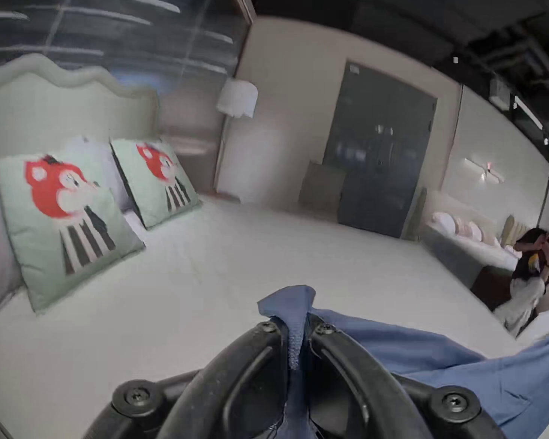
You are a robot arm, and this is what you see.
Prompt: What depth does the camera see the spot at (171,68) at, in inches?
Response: It's roughly 52.0 in from the lens.

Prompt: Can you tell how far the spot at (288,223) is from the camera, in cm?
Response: Somewhere near 114.0 cm.

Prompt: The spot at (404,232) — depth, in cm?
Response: I'd say 281.0 cm.

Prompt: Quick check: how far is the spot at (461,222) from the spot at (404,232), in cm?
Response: 89.8 cm or so.

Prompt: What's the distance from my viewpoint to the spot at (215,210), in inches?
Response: Its depth is about 43.7 in.

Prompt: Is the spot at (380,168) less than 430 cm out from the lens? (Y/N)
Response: Y

